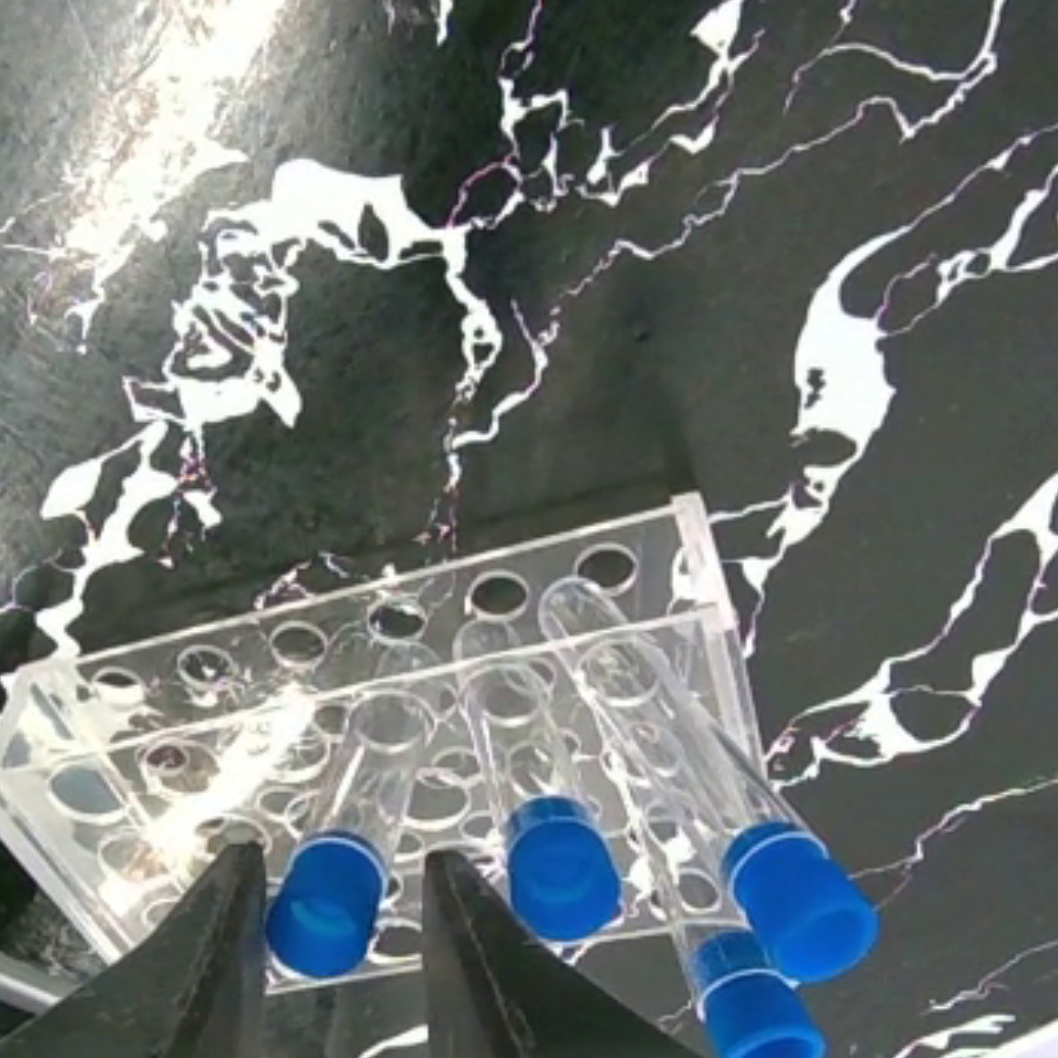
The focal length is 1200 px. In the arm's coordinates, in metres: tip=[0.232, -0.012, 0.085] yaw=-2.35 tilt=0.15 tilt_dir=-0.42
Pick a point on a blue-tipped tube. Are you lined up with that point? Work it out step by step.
Blue-tipped tube: pixel (808, 909)
Spot straight below the gripper: (340, 863)
Offset right in the image: about 0.054 m
Offset up in the image: about 0.006 m (as if seen from straight overhead; perspective puts the point's pixel below the landing spot)
Image right, in the arm's axes = (cos(yaw), sin(yaw)) = (cos(-2.35), sin(-2.35)) = (-0.703, -0.711)
Image up, in the arm's axes = (-sin(yaw), cos(yaw)) = (0.711, -0.703)
Move = offset right * image right + offset up * image up = 0.054 * (-0.703, -0.711) + 0.006 * (0.711, -0.703) = (-0.034, -0.043) m
New position = tip + move = (0.232, -0.012) + (-0.034, -0.043) = (0.198, -0.055) m
Distance to move = sqrt((-0.034)^2 + (-0.043)^2) = 0.055 m
Lined up (within 0.02 m)? 0.055 >= 0.02, so no
